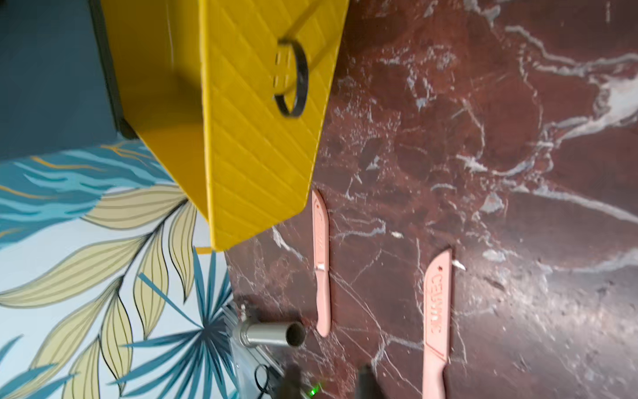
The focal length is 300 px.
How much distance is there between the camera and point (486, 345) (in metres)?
0.203

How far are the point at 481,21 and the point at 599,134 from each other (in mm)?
79

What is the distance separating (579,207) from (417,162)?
93 mm

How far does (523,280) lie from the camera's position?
17.4 cm

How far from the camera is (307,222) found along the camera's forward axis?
338mm

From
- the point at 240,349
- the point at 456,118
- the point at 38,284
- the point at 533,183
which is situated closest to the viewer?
the point at 533,183

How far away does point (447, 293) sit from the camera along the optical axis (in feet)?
0.695

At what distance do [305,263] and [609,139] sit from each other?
0.291 m

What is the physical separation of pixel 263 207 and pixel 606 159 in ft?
0.563

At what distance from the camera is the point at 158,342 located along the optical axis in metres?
0.622

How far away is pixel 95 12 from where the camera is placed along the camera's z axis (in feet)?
0.584

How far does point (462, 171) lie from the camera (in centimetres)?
18.7

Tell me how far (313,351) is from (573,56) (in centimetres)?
39.4

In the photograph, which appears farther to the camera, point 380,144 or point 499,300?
point 380,144

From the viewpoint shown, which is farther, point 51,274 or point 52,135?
point 51,274

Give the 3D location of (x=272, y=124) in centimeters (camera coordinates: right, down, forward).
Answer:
(-2.2, -3.4, 14.7)

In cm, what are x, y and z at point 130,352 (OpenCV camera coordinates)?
(-37.4, 28.4, 59.2)

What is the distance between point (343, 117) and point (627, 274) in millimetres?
199

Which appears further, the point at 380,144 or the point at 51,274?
the point at 51,274

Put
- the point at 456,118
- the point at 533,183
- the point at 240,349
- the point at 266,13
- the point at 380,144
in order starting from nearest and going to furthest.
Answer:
the point at 266,13 < the point at 533,183 < the point at 456,118 < the point at 380,144 < the point at 240,349

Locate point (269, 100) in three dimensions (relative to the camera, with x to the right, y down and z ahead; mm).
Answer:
(-22, -42, 137)

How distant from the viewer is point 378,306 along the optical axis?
0.280m

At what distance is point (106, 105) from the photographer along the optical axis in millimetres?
205
